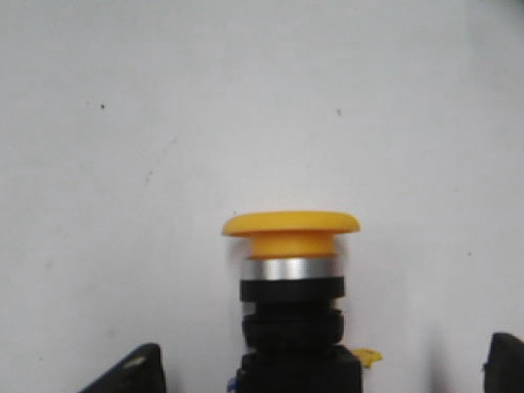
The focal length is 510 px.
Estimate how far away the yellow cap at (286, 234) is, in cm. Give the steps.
True size ≈ 3.1 cm
Edges: (239, 236), (353, 232)
Size in the image = √((353 - 239)² + (236 - 232)²) = 114 px
Distance = focal length · true size / size in the image = 510 · 3.1 / 114 = 13.9 cm
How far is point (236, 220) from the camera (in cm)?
13.4
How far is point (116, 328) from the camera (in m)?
0.15
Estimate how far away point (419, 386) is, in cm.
16.3
